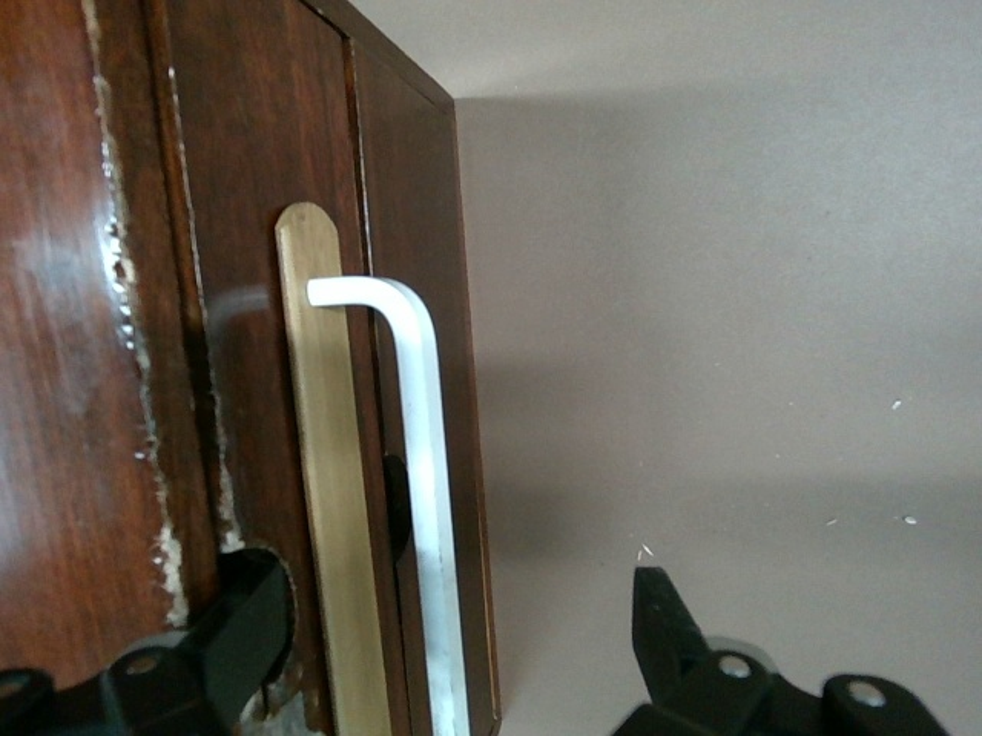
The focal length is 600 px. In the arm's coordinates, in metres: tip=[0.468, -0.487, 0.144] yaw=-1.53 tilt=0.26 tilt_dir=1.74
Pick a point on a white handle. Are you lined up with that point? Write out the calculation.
White handle: pixel (430, 505)
Where the gripper would land: (458, 599)
Gap right in the image ≈ -0.007 m
Gap up in the image ≈ 0.027 m
Image right, in the arm's axes = (cos(yaw), sin(yaw)) = (cos(-1.53), sin(-1.53)) = (0.041, -0.999)
Image up, in the arm's axes = (-sin(yaw), cos(yaw)) = (0.999, 0.041)
Move = gap right * image right + gap up * image up = -0.007 * (0.041, -0.999) + 0.027 * (0.999, 0.041) = (0.027, 0.008) m
Target = tip + move = (0.468, -0.487) + (0.027, 0.008) = (0.495, -0.479) m
Length of the move = sqrt(0.027^2 + 0.008^2) = 0.028 m
Lined up (within 0.02 m)? 0.028 >= 0.02, so no
